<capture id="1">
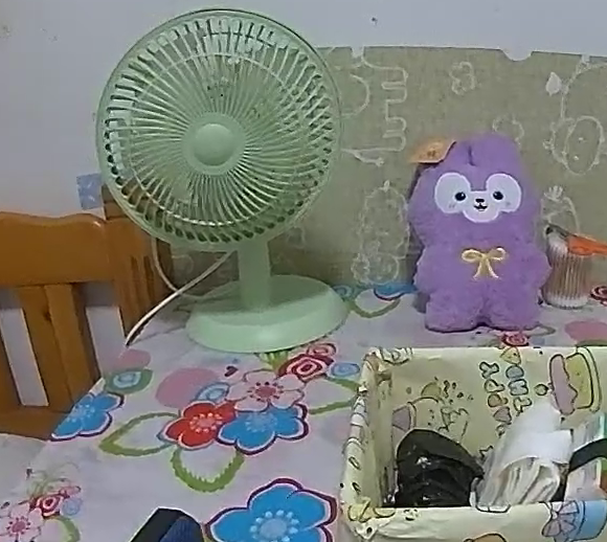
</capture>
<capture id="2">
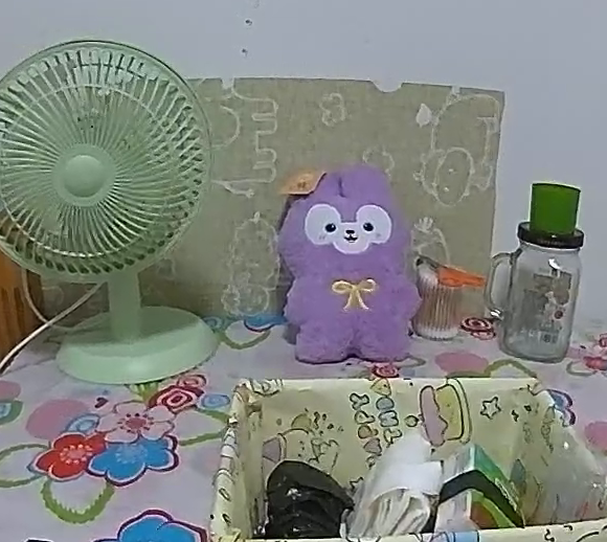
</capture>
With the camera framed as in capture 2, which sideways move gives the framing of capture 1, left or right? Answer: left
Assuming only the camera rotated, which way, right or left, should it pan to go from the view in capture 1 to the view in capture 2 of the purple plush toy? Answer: right
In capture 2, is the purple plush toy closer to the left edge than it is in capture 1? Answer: yes
